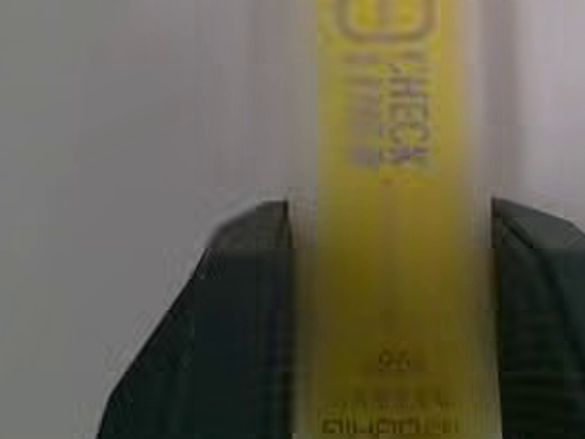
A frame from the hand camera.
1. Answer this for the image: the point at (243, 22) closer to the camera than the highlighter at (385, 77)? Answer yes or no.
No.
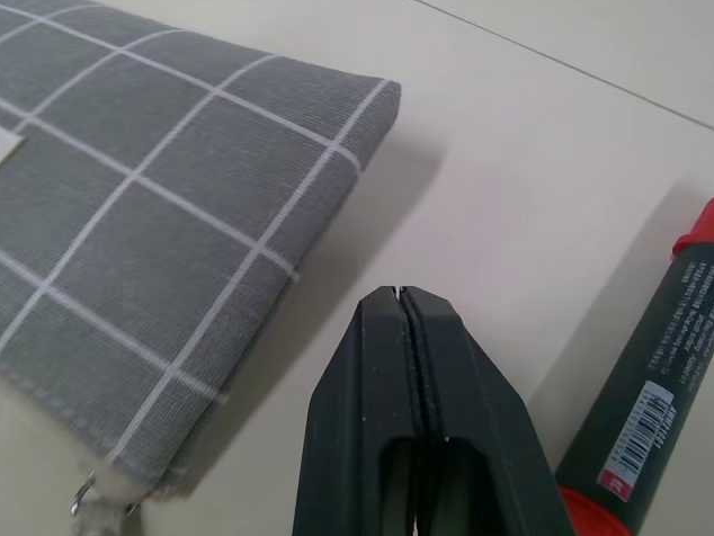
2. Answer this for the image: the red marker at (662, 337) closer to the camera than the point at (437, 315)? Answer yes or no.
No.
